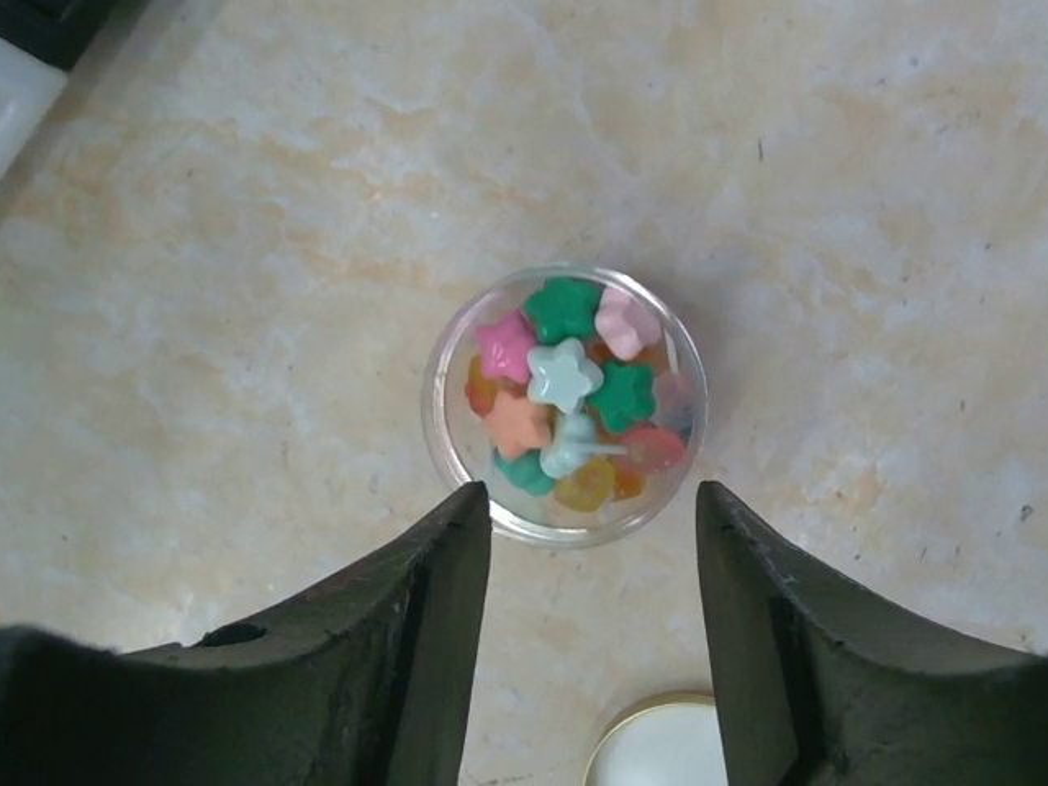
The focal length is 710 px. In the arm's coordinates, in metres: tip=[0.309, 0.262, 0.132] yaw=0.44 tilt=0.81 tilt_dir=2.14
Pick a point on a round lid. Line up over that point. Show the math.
Round lid: at (657, 749)
Going straight down, the gripper lands at: (632, 443)
Gap right in the image ≈ 0.007 m
Gap up in the image ≈ -0.125 m
Image right, in the arm's axes = (cos(yaw), sin(yaw)) = (cos(0.44), sin(0.44)) = (0.905, 0.426)
Image up, in the arm's axes = (-sin(yaw), cos(yaw)) = (-0.426, 0.905)
Move = gap right × image right + gap up × image up = 0.007 × (0.905, 0.426) + (-0.125) × (-0.426, 0.905) = (0.060, -0.110) m
Goal = tip + move = (0.309, 0.262) + (0.060, -0.110) = (0.369, 0.152) m
Distance to move = √(0.060² + (-0.110)²) = 0.125 m
Already lined up (within 0.02 m)? 0.125 ≥ 0.02, so no
